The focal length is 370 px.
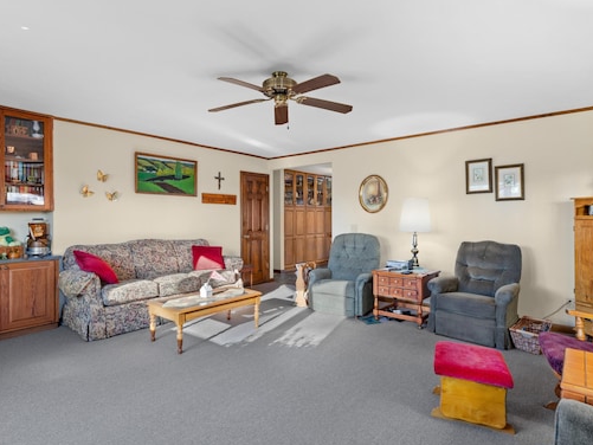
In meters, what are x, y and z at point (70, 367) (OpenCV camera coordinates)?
(-1.93, 1.24, 3.14)

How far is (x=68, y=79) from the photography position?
318 centimetres

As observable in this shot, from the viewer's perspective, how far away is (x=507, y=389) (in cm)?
247

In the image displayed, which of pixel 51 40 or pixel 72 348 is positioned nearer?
pixel 51 40

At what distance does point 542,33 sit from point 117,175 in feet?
15.8

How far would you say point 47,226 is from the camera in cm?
445

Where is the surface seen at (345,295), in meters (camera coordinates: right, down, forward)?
(0.63, 0.94, 4.76)

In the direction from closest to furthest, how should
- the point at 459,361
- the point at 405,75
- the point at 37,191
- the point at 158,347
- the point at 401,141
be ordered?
the point at 459,361
the point at 405,75
the point at 158,347
the point at 37,191
the point at 401,141

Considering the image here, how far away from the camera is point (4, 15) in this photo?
219cm

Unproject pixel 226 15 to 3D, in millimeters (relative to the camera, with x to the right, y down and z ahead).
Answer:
(-418, -1237, 2184)

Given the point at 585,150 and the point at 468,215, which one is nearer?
the point at 585,150

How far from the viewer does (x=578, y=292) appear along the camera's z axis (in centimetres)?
362

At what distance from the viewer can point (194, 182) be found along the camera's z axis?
585cm

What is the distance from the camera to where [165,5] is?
207 centimetres

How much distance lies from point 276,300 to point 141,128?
3.12 metres

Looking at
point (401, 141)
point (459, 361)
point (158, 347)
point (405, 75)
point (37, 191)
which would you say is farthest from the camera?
point (401, 141)

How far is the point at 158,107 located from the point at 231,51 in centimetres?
167

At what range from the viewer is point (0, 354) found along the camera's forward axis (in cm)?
347

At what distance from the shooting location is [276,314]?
4842 mm

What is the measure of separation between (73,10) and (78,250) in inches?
115

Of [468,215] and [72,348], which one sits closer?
[72,348]

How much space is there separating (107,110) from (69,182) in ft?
3.58

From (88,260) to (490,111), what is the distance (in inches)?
188
